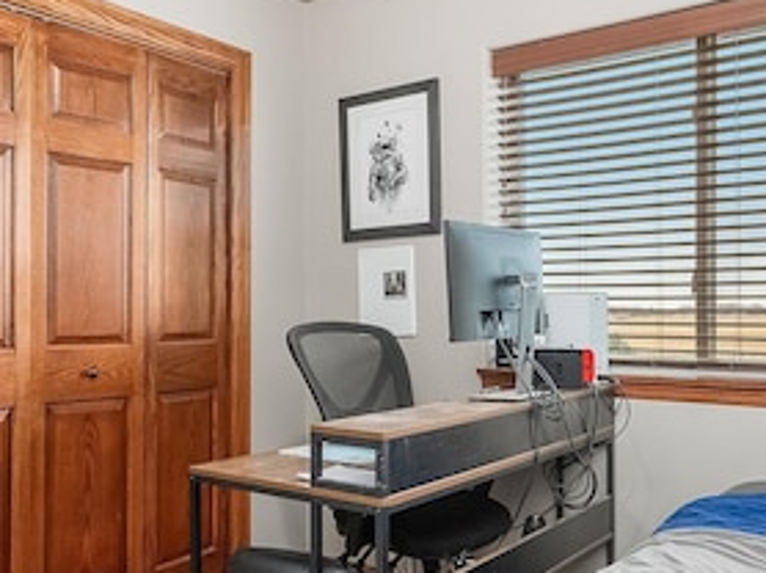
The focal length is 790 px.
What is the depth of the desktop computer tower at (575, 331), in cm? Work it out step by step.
Opposite edges: (601, 291), (601, 376)
Physical span ~ 29.3 cm
Span in pixels = 376 - 291 = 85 px
Depth = focal length * physical span / span in pixels = 790 * 29.3 / 85 = 272.3 cm
